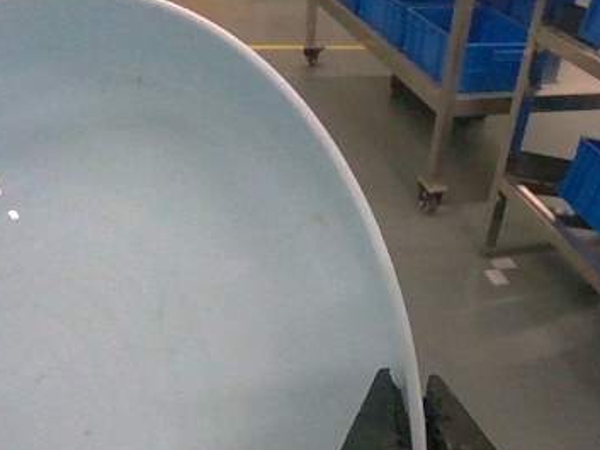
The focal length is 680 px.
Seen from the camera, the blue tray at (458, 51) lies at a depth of 77.4 inches.
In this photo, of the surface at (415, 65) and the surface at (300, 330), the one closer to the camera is the surface at (300, 330).
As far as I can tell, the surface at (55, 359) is 5.3 inches from the camera.
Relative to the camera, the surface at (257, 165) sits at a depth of 4.8 inches.
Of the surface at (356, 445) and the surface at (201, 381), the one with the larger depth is the surface at (201, 381).
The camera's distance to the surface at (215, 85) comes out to 4.8 inches.
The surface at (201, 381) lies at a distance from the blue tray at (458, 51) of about 77.9 inches.
